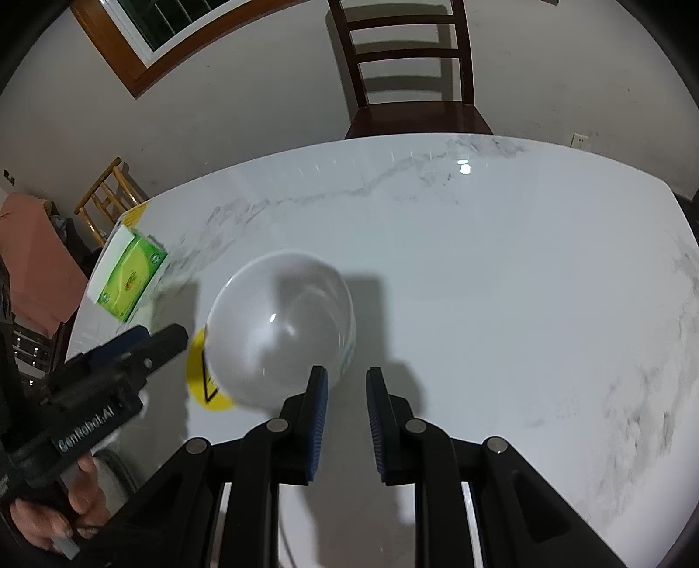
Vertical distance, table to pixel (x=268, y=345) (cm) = 2.3
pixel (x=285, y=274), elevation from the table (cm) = 4.8
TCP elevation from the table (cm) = 7.7
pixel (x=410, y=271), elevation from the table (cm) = 0.0
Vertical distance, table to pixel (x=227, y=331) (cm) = 4.9
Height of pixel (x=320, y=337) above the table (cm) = 1.7
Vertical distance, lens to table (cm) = 20.5
